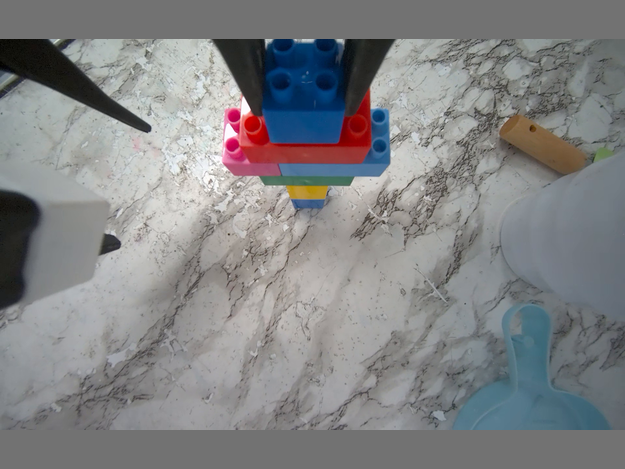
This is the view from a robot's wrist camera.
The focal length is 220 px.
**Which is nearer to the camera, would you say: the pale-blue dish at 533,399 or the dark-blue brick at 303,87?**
The dark-blue brick is closest.

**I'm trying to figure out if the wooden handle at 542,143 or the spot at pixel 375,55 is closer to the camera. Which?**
I'd say the spot at pixel 375,55.

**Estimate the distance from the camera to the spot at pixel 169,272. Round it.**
Maybe 0.23 meters.

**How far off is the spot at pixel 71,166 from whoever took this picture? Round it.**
0.25 meters.

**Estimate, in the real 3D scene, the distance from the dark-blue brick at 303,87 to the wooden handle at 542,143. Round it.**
Looks like 0.27 meters.

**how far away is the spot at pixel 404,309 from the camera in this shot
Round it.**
Its depth is about 0.22 meters.

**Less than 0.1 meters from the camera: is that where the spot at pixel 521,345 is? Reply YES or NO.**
NO

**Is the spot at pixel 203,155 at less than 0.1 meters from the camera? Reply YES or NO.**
NO

